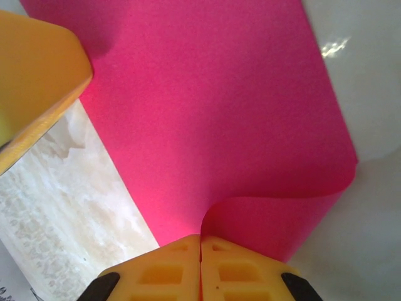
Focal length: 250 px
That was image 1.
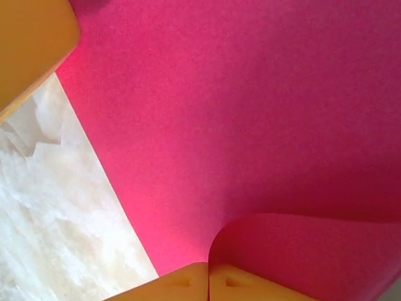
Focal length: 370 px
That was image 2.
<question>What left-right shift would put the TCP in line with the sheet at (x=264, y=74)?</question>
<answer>1.0 cm to the right</answer>
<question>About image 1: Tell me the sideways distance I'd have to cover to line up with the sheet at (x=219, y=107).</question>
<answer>0.5 cm to the right</answer>
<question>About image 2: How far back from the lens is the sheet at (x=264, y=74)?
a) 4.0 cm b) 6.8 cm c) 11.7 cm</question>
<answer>b) 6.8 cm</answer>
